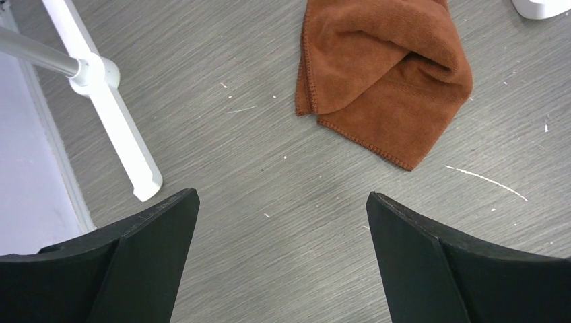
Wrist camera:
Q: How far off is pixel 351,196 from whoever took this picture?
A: 31.7cm
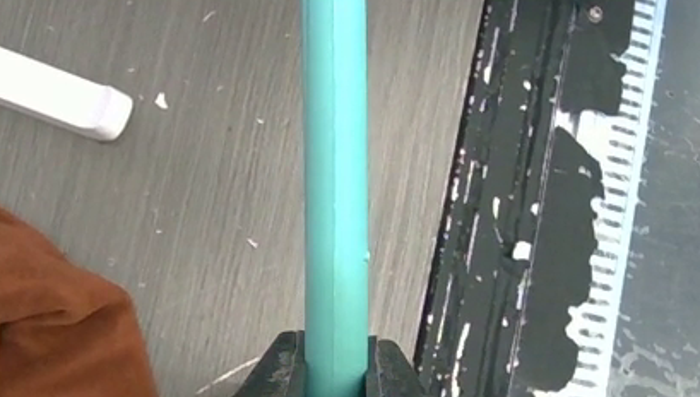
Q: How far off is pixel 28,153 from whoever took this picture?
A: 45.2cm
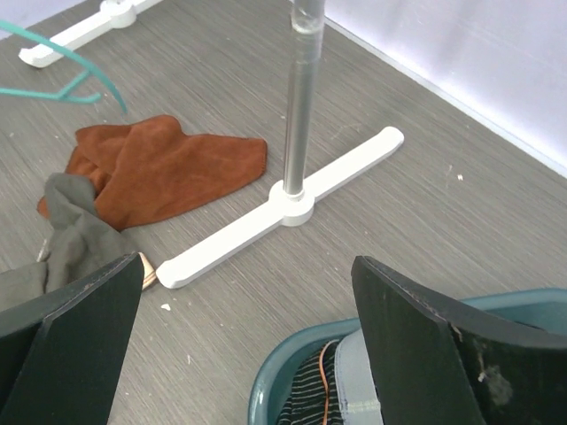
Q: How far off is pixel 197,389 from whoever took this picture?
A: 39.1cm
